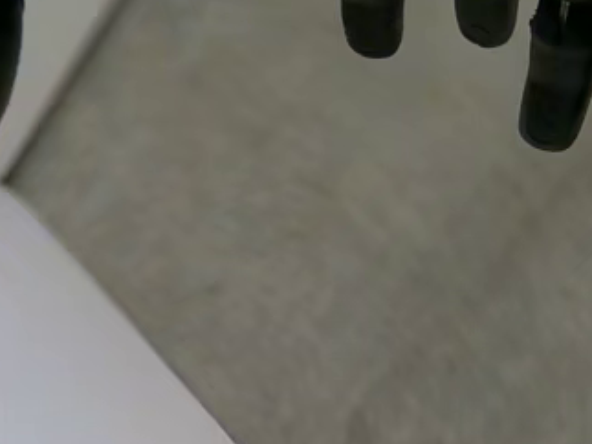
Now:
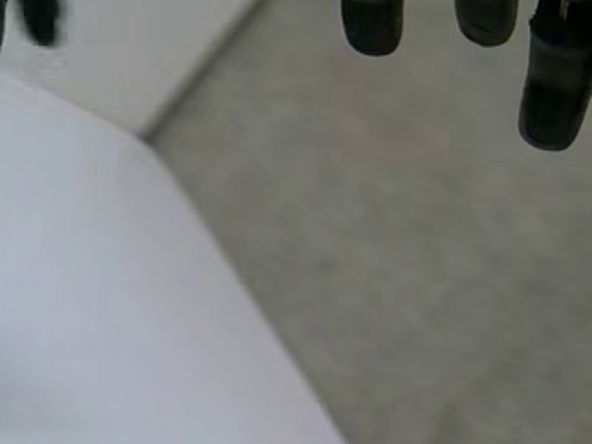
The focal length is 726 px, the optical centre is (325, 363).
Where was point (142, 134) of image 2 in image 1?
[0, 179]
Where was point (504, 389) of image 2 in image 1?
[408, 389]
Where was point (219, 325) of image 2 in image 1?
[104, 366]
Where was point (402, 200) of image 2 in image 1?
[279, 212]
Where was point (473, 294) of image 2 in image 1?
[363, 297]
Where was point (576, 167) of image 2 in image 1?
[445, 158]
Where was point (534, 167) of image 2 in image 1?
[404, 163]
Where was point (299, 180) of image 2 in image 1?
[172, 204]
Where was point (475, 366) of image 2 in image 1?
[376, 369]
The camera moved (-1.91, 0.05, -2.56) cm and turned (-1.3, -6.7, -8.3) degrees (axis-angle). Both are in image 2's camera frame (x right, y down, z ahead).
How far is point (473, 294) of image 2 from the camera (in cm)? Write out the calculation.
Match in image 1: (363, 297)
Lens distortion: small
With the camera's turn undone = (363, 297) rotated by (1.3, 6.7, 8.3) degrees = (459, 292)
Shift in x = 459 - 473 = -14 px
Pixels from centre = 459 - 325 = 134 px
Depth = (focal length * move right - pixels from centre * move ahead) / shift = (726 * (-1.91) - 134 * (-2.56)) / (-14) = (-1386.66 - (-343.04)) / (-14) = -1043.62 / (-14) = 74.5 cm
